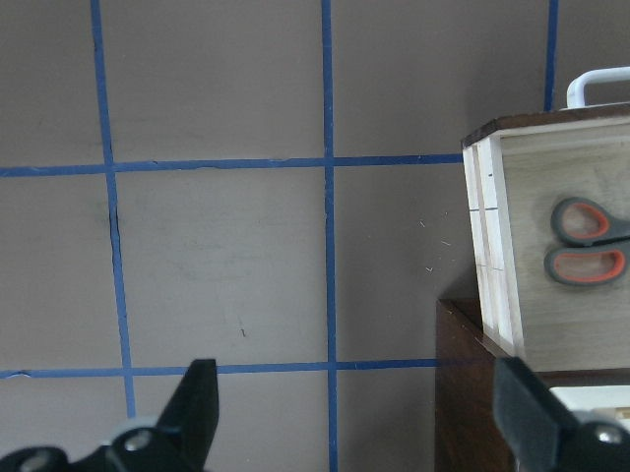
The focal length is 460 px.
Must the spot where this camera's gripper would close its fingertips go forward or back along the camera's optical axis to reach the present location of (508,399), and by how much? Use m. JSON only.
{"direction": "back", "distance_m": 0.023}

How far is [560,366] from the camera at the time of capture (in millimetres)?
400

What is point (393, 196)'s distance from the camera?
0.510 metres

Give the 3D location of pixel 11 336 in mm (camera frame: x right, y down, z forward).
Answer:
(-354, 118, 522)

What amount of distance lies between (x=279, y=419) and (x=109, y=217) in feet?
0.996

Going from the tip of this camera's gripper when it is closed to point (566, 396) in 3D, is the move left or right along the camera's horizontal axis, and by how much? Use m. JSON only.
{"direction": "right", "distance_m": 0.160}

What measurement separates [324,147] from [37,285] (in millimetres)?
360

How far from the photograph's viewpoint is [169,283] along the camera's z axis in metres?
0.518

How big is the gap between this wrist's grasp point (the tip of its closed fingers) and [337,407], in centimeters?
40.4

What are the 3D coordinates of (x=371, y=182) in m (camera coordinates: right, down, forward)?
(0.058, -0.058, 0.508)

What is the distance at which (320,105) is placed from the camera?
0.498m

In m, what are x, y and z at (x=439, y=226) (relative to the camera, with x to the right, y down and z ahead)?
(0.136, -0.009, 0.514)

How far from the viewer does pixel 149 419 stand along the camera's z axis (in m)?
0.531

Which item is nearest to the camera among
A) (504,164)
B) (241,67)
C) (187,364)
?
(504,164)

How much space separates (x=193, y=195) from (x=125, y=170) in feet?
0.259

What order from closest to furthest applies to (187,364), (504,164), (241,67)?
(504,164), (241,67), (187,364)

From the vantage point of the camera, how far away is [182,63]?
19.38 inches

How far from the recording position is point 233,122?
49.9 centimetres

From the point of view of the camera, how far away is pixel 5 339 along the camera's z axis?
52.2 centimetres

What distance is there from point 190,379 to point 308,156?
15.55 inches

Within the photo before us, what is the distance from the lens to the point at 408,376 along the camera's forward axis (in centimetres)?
53.4

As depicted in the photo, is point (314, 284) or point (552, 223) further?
point (314, 284)

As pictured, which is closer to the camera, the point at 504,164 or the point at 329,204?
the point at 504,164

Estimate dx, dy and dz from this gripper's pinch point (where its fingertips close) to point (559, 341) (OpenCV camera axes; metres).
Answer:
(0.199, 0.036, 0.239)

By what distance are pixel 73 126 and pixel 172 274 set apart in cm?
19.5

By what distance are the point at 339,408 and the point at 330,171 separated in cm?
27.8

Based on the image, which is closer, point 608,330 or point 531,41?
point 608,330
